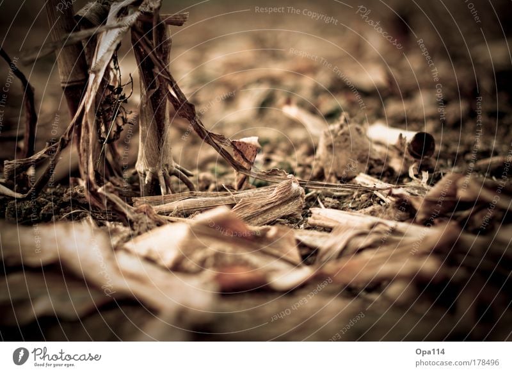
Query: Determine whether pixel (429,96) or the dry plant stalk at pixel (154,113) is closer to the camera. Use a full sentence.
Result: When pixel (429,96) and the dry plant stalk at pixel (154,113) are compared by distance to the camera, the closer is the dry plant stalk at pixel (154,113).
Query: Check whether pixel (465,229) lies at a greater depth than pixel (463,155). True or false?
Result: False
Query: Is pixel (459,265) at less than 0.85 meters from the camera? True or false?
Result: True
